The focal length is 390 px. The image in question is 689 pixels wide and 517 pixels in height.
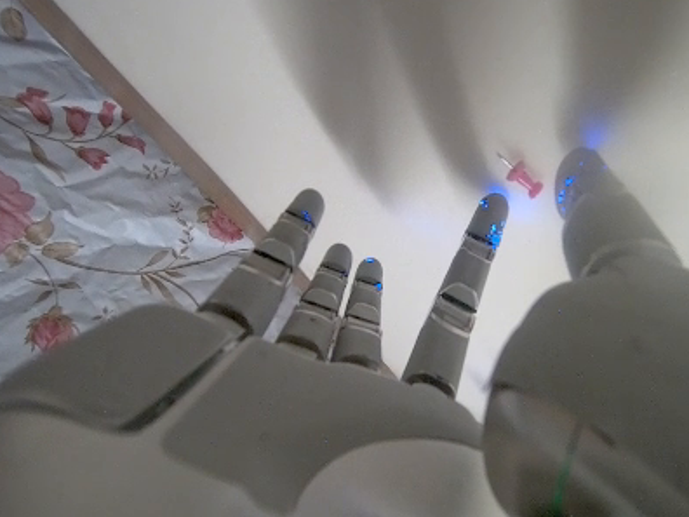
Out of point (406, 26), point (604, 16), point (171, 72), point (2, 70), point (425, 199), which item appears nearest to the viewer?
point (604, 16)

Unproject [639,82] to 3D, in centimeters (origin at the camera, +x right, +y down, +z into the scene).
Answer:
(8.3, -4.6, 9.7)

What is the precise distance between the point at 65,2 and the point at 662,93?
33.6 centimetres

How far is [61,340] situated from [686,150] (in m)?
0.51

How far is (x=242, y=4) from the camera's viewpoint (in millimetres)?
184

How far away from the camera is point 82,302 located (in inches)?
17.52

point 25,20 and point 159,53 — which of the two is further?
point 25,20

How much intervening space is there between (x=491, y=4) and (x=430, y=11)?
2.2cm

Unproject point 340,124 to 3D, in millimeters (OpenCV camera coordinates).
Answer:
(0, -62, 203)

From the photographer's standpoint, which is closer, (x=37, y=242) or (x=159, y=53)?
(x=159, y=53)

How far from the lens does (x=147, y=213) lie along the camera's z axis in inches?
18.42

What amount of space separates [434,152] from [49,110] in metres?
0.40

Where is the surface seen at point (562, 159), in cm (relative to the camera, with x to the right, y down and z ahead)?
(8.0, -3.4, 13.1)

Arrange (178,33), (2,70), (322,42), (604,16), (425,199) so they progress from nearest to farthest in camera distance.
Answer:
(604,16), (322,42), (425,199), (178,33), (2,70)

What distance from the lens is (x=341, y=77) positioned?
0.18m

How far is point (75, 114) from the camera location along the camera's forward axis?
1.406 ft

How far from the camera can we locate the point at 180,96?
293 mm

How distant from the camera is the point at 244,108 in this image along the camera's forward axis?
0.25 metres

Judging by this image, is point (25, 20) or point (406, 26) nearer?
point (406, 26)

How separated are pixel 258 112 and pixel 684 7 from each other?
0.21 m

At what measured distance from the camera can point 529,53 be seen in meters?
0.11

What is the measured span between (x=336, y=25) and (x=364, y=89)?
0.03 metres

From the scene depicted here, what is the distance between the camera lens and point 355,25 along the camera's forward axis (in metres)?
0.15
